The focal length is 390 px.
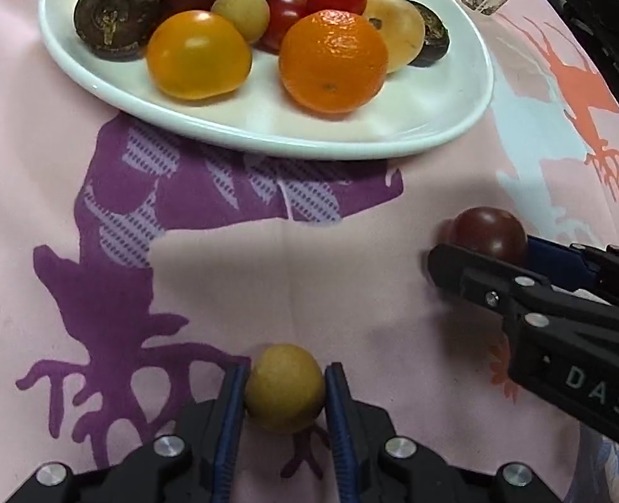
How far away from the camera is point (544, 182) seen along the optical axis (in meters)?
0.22

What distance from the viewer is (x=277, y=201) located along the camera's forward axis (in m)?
0.15

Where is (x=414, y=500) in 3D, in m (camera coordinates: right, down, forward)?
(0.020, 0.045, 0.060)

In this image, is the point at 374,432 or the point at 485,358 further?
the point at 485,358

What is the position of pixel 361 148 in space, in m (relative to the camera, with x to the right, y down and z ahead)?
(0.019, -0.037, 0.136)

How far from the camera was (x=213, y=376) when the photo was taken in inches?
4.88

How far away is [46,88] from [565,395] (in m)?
0.23

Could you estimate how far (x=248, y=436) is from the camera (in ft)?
0.40

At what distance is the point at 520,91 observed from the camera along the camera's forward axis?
253mm

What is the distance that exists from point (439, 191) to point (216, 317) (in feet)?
0.40

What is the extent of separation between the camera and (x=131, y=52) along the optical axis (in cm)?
14.9

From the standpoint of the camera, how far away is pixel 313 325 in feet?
0.47

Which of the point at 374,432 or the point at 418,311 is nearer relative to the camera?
the point at 374,432

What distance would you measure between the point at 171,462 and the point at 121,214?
0.320 ft

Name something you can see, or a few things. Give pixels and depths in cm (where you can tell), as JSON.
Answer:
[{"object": "white plate", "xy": [270, 125]}, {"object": "dark red tomato", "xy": [490, 234], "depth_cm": 14.8}, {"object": "small tan fruit", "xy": [284, 397], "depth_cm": 10.9}]

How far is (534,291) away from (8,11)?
301 millimetres

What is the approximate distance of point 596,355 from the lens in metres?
0.07

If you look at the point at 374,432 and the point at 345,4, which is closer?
the point at 374,432
